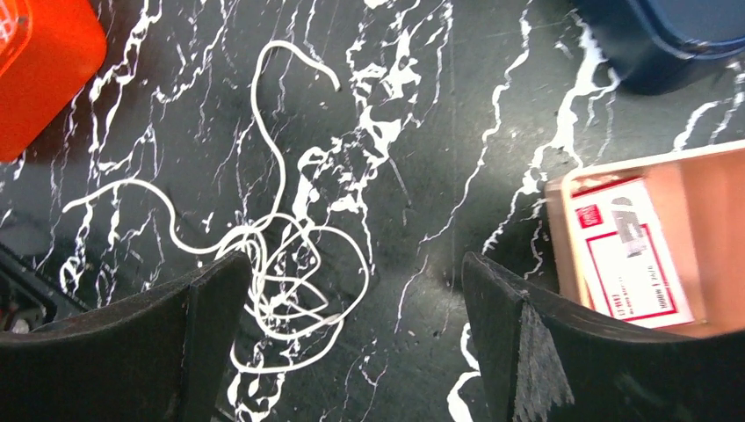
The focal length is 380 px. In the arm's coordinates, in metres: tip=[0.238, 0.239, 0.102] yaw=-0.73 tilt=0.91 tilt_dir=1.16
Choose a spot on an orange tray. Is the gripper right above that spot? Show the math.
Orange tray: at (53, 39)
Going straight down, the gripper lands at: (413, 240)
Offset right in the image ≈ -0.259 m
Offset up in the image ≈ 0.145 m
Image right, in the arm's axes = (cos(yaw), sin(yaw)) = (cos(-0.73), sin(-0.73)) = (0.745, -0.667)
Image up, in the arm's axes = (-sin(yaw), cos(yaw)) = (0.667, 0.745)
Move = offset right × image right + offset up × image up = -0.259 × (0.745, -0.667) + 0.145 × (0.667, 0.745) = (-0.096, 0.281) m
New position = tip + move = (0.238, 0.239) + (-0.096, 0.281) = (0.142, 0.520) m
Length of the move = √((-0.096)² + 0.281²) = 0.297 m
Lined up (within 0.02 m)? 0.297 ≥ 0.02, so no
